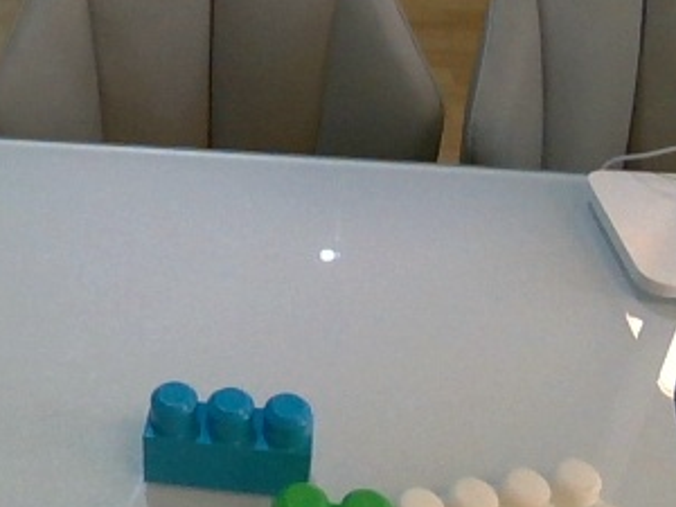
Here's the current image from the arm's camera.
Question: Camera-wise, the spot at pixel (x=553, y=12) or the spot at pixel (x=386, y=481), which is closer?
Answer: the spot at pixel (x=386, y=481)

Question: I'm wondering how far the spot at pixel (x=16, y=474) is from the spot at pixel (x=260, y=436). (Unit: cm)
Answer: 14.6 centimeters

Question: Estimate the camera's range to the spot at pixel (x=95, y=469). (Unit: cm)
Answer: 52.9 centimeters

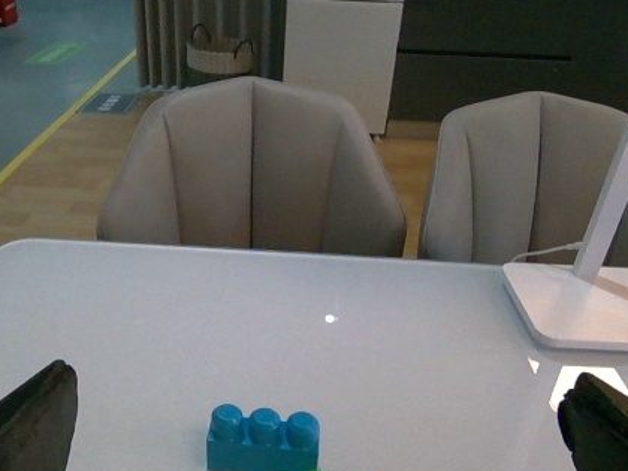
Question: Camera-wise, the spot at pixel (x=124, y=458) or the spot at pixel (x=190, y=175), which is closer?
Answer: the spot at pixel (x=124, y=458)

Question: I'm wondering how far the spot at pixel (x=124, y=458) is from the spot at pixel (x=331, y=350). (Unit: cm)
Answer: 25.9 centimeters

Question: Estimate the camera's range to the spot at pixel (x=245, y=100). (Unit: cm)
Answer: 94.4 centimeters

